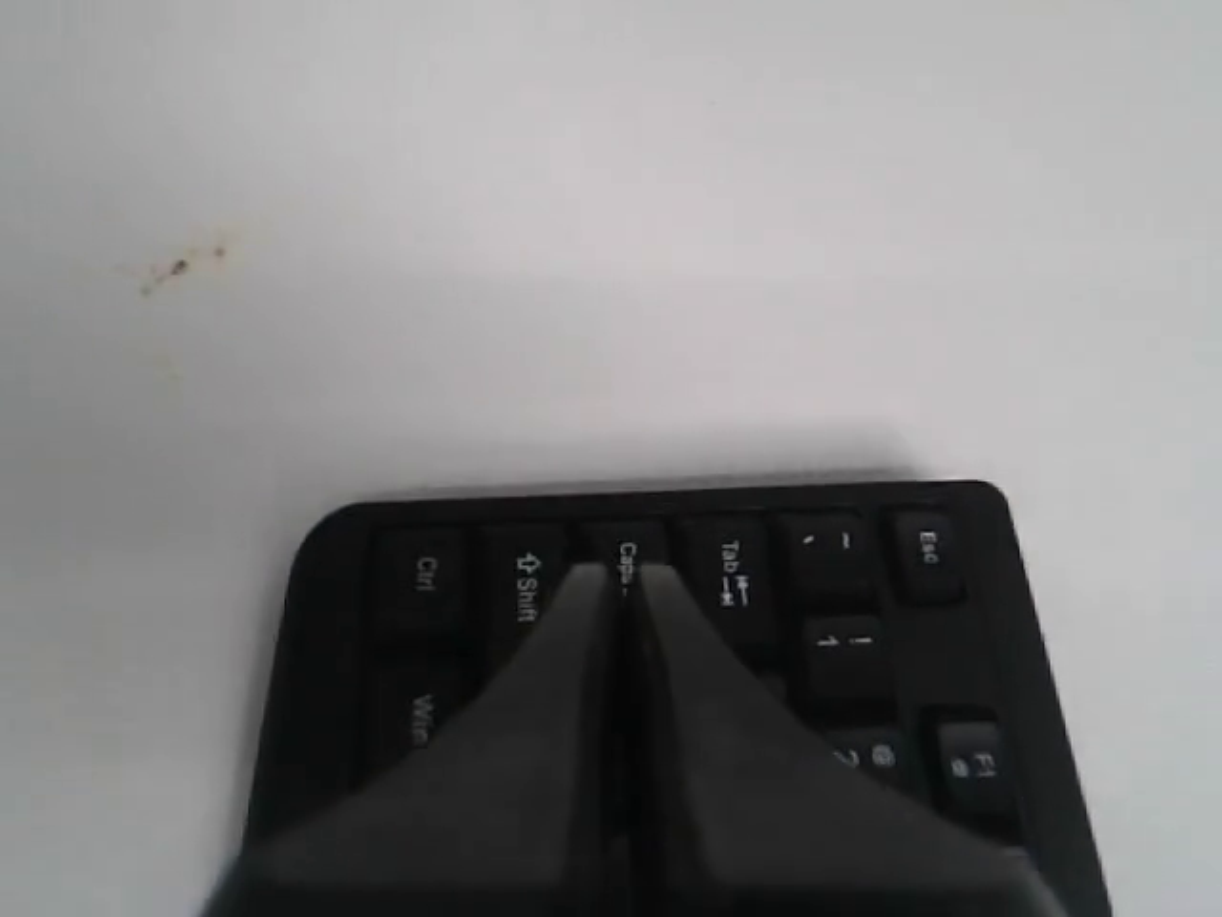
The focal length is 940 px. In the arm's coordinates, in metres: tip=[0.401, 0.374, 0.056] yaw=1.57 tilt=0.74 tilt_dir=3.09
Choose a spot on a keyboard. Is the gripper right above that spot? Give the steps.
Keyboard: pixel (875, 606)
Going straight down, the gripper lands at: (591, 726)
Gap right in the image ≈ 0.051 m
Gap up in the image ≈ 0.020 m
Image right, in the arm's axes = (cos(yaw), sin(yaw)) = (cos(1.57), sin(1.57)) = (0.001, 1.000)
Image up, in the arm's axes = (-sin(yaw), cos(yaw)) = (-1.000, 0.001)
Move = gap right * image right + gap up * image up = 0.051 * (0.001, 1.000) + 0.020 * (-1.000, 0.001) = (-0.020, 0.051) m
Goal = tip + move = (0.401, 0.374) + (-0.020, 0.051) = (0.381, 0.425) m
Distance to move = sqrt((-0.020)^2 + 0.051^2) = 0.055 m
Lined up (within 0.02 m)? 0.055 >= 0.02, so no
